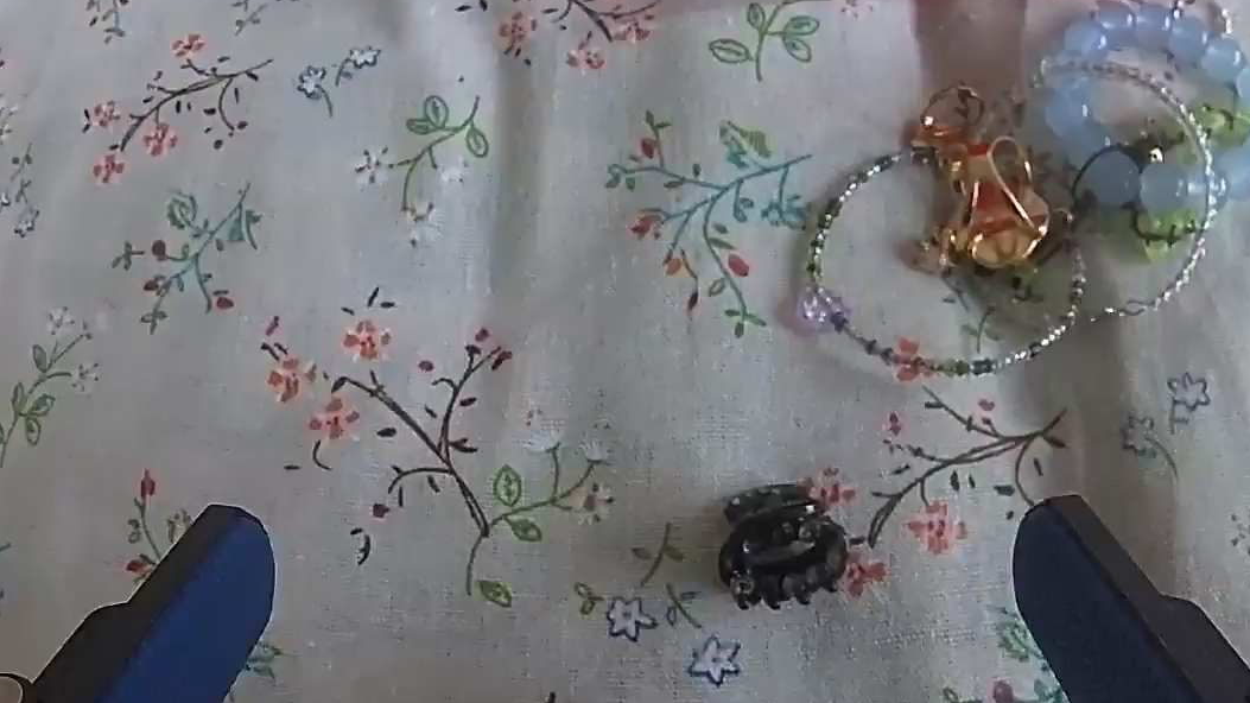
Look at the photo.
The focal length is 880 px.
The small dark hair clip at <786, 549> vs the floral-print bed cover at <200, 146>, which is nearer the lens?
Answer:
The small dark hair clip is the nearer one.
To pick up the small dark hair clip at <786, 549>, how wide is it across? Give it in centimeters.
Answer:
Somewhere near 2.3 centimeters.
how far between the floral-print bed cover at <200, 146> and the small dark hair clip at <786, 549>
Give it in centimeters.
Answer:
Estimated: 18.0 centimeters.
